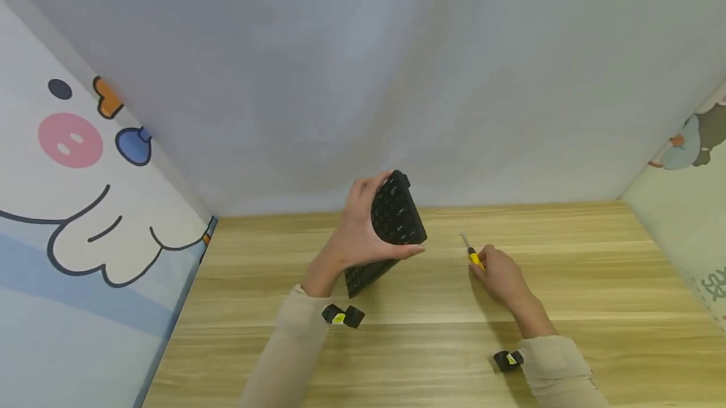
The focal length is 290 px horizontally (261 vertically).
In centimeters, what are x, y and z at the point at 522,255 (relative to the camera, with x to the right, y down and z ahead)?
(32.0, 11.6, 59.9)

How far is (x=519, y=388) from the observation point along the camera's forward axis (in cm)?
46.5

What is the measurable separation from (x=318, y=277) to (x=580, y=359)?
37.9 centimetres

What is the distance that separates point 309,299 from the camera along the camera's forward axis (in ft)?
1.224

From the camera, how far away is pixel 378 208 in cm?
44.4

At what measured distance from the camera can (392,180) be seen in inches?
16.42

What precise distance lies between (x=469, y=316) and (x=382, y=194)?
36.5 cm

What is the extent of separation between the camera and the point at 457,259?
2.162ft

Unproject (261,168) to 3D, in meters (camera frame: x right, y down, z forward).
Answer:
(-0.229, -0.087, 0.618)

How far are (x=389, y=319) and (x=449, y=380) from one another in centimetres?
15.7

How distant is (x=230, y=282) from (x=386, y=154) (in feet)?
1.493

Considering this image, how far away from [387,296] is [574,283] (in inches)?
14.33

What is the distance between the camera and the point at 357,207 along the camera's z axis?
0.395 meters

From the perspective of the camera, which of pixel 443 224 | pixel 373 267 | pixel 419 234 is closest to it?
pixel 419 234

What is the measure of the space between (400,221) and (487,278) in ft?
0.838

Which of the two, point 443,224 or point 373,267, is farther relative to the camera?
point 443,224

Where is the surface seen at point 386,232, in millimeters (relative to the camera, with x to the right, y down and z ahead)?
(27, 44, 417)

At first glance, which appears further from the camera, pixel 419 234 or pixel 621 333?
pixel 621 333

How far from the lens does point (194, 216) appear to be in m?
0.670

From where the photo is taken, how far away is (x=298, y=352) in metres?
0.359

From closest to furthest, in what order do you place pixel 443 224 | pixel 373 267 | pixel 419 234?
pixel 419 234 < pixel 373 267 < pixel 443 224

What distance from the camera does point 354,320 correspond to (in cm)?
40.3
